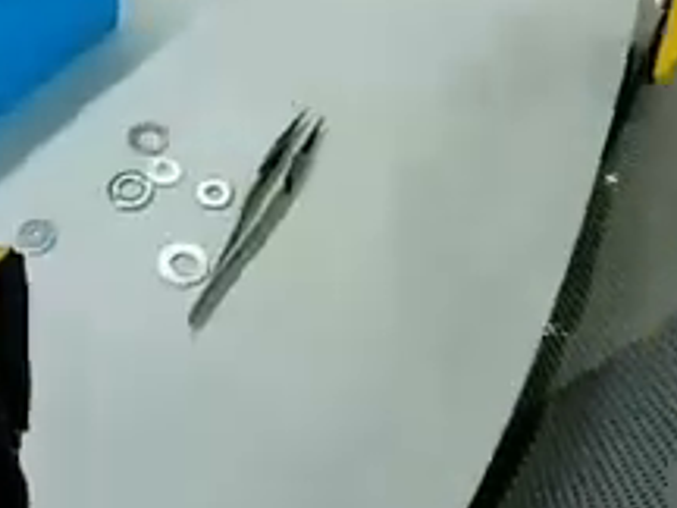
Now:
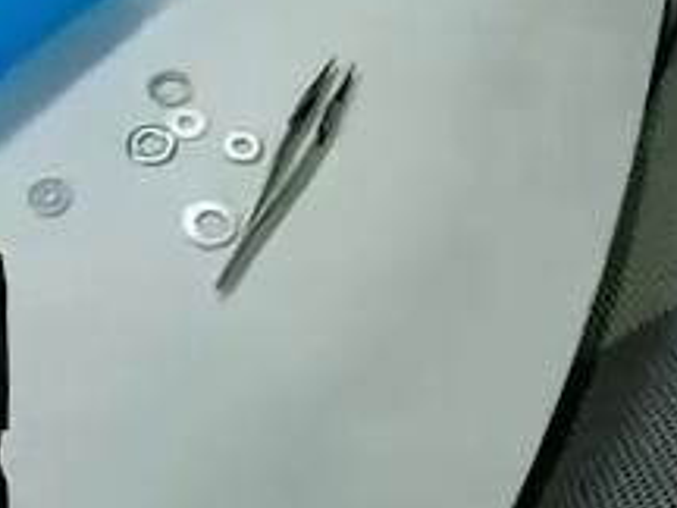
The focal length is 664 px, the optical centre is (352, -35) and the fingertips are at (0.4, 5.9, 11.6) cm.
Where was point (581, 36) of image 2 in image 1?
[542, 92]
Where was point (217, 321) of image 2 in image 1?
[191, 355]
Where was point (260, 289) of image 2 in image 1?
[228, 326]
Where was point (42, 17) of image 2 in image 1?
[29, 67]
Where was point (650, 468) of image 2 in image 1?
[591, 501]
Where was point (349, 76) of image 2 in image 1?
[317, 128]
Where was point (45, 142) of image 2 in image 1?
[32, 185]
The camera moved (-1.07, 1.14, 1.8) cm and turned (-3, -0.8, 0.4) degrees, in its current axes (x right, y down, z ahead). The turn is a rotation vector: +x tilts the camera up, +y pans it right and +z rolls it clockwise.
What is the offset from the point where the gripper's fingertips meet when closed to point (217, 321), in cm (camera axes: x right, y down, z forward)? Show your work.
In image 1: (191, 355)
Lens distortion: too large to triangulate
Depth ≈ 19.3 cm
Right of the camera ≈ -4.4 cm
Down from the camera ≈ 11.7 cm
Offset = (right, down, depth) − fingertips = (-4.4, 11.7, 19.3) − (0.4, 5.9, 11.6) = (-4.8, 5.8, 7.7) cm
Between the fingers? no
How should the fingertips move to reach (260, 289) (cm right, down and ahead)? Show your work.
In image 1: (228, 326)
Lens distortion: too large to triangulate
Depth ≈ 20.6 cm
Right of the camera ≈ -3.2 cm
Down from the camera ≈ 11.0 cm
Offset = (right, down, depth) − fingertips = (-3.2, 11.0, 20.6) − (0.4, 5.9, 11.6) = (-3.6, 5.1, 9.0) cm
Between the fingers? no
